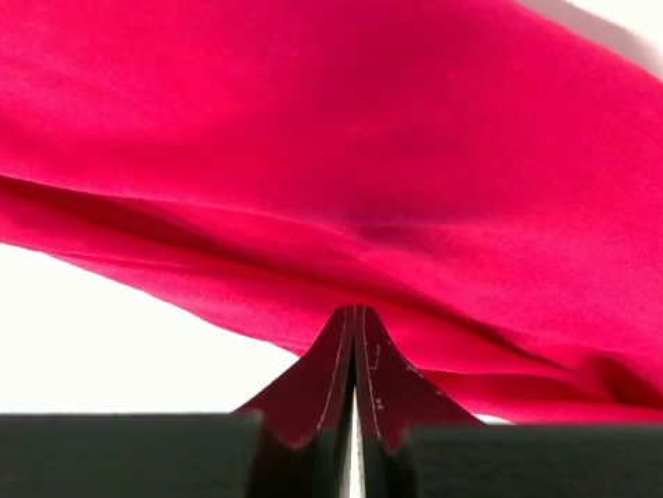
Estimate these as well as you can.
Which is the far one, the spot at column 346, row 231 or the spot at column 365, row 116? the spot at column 346, row 231
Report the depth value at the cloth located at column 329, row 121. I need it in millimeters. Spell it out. one hundred fifty-one millimetres
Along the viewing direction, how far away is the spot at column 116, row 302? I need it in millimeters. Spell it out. two hundred thirty-three millimetres
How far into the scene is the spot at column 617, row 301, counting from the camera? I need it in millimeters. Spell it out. one hundred seventy-five millimetres
